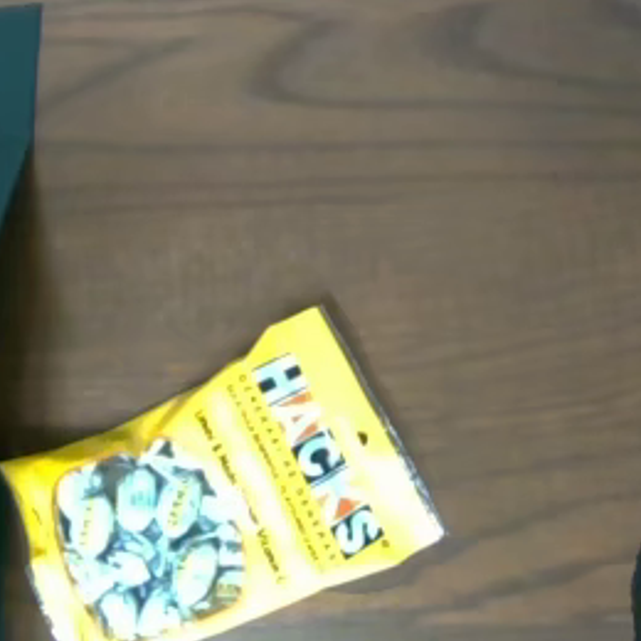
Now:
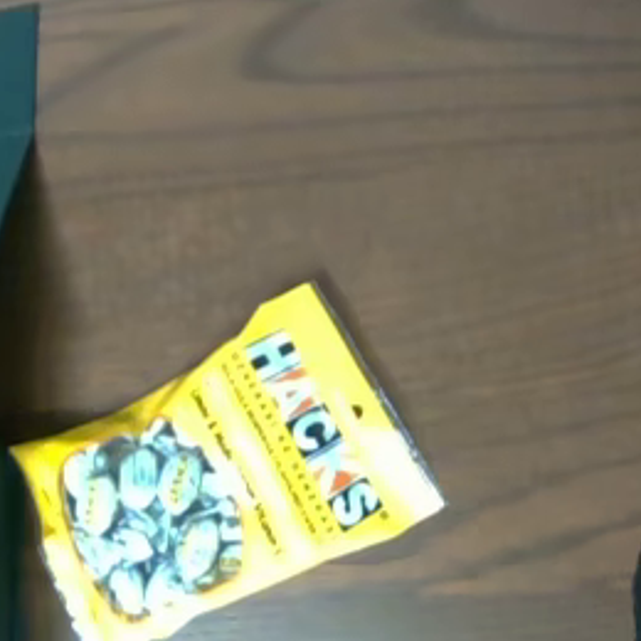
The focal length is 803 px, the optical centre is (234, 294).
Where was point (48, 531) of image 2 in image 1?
[36, 552]
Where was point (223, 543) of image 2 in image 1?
[220, 568]
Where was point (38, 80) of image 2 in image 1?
[38, 83]
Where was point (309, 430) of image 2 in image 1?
[314, 455]
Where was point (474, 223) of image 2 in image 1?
[480, 255]
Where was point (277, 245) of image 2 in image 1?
[283, 267]
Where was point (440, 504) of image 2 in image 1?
[440, 533]
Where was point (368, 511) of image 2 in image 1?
[370, 539]
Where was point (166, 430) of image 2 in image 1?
[165, 450]
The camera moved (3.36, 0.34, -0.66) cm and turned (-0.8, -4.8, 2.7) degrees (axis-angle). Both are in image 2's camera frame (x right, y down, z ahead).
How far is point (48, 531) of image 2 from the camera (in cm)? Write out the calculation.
Match in image 1: (36, 552)
Lens distortion: small
Without the rotation = (36, 552) rotated by (0.8, 4.8, -2.7) degrees = (119, 543)
Disparity in x = 119 - 48 = 71 px
Pixels from centre = 119 - 234 = -115 px
Depth = (focal length × move right - pixels from centre × move ahead) / disparity = (803 × 3.36 - (-115) × (-0.66)) / 71 = (2698.08 - 75.9) / 71 = 2622.18 / 71 = 36.9 cm
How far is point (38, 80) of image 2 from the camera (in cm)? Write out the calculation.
Match in image 1: (38, 83)
Lens distortion: small
Without the rotation = (38, 83) rotated by (0.8, 4.8, -2.7) degrees = (98, 82)
Disparity in x = 98 - 38 = 60 px
Pixels from centre = 98 - 234 = -136 px
Depth = (focal length × move right - pixels from centre × move ahead) / disparity = (803 × 3.36 - (-136) × (-0.66)) / 60 = (2698.08 - 89.76) / 60 = 2608.32 / 60 = 43.5 cm
